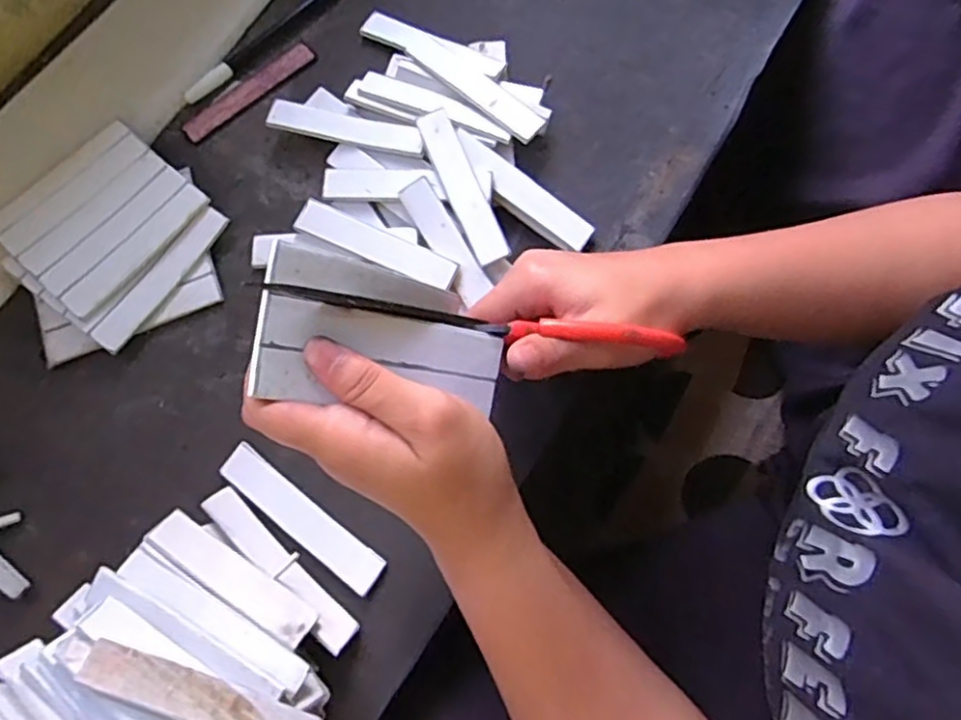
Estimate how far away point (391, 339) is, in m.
0.268
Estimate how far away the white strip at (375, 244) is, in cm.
40.7
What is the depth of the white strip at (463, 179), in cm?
40.8
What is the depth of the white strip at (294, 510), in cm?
36.8
